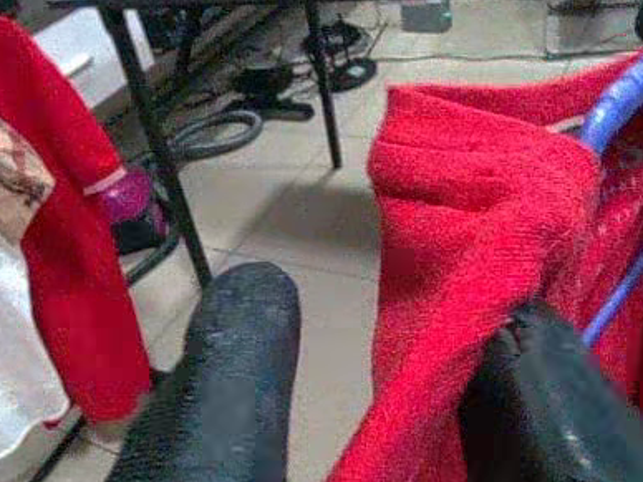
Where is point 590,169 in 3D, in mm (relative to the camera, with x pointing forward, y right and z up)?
(93, 37, 10)

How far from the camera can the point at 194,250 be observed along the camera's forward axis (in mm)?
1243

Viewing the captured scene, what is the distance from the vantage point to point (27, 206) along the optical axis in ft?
2.699

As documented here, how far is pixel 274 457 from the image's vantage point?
0.061 meters

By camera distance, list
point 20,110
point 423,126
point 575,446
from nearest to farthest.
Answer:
point 575,446
point 423,126
point 20,110

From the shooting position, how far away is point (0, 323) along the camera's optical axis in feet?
2.906

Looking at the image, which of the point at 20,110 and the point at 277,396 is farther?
the point at 20,110

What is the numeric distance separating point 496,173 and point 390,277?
0.073 ft

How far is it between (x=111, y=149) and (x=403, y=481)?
88.3cm

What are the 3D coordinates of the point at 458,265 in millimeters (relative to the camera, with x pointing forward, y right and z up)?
(78, 16, -3)

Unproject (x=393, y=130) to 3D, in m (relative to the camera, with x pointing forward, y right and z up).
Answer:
(0.106, 0.011, 0.017)

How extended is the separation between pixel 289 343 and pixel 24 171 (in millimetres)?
800

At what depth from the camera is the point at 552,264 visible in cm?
8.2

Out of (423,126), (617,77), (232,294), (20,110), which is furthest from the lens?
(20,110)

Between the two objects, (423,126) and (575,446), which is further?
(423,126)

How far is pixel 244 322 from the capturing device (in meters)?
0.076

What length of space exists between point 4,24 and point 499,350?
0.872 m

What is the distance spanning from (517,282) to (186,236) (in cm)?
118.5

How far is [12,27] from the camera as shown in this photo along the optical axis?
0.800 m

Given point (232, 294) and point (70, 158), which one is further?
point (70, 158)

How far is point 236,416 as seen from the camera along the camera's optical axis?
6.2 cm

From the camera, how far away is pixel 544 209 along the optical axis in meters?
0.080

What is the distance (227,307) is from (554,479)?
40 millimetres
